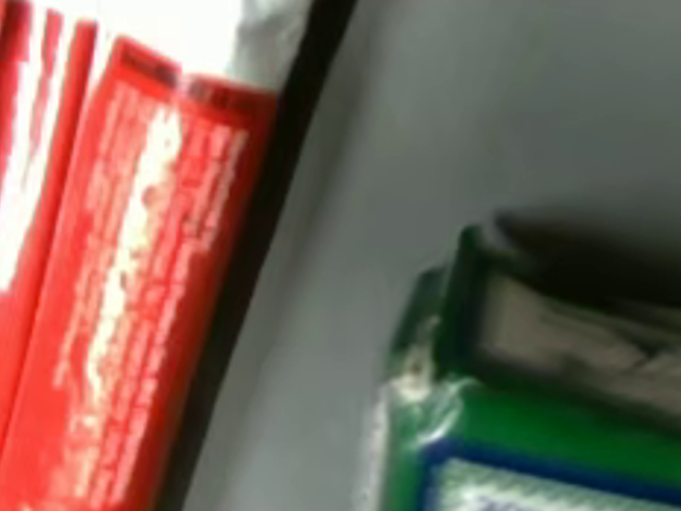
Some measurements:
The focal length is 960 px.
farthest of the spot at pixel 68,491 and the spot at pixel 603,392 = The spot at pixel 68,491.
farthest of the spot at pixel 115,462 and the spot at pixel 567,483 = The spot at pixel 115,462.
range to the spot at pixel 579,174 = 3 inches.
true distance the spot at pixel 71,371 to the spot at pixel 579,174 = 2 inches.
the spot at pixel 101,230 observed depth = 3 inches.
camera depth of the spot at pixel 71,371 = 3 inches.
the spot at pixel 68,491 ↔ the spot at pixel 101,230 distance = 1 inch.
